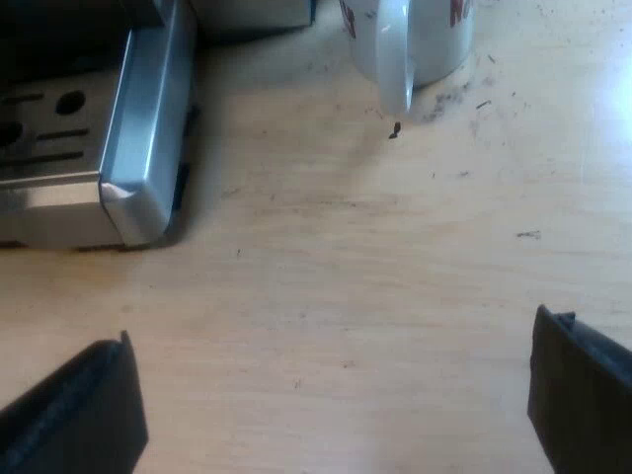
### camera to pixel 99,76 distance pls
A) 56.8 cm
B) 36.4 cm
B

### Checking: how far is pixel 442,186 from my camera right now?
A) 24.5 cm
B) 35.5 cm
B

### At what distance from the camera does pixel 37,374 appear?
A) 24.3 cm
B) 11.9 cm
C) 34.8 cm
D) 17.0 cm
C

### Estimate how far from the lens pixel 115,113 is.
A) 56.9 cm
B) 34.8 cm
B

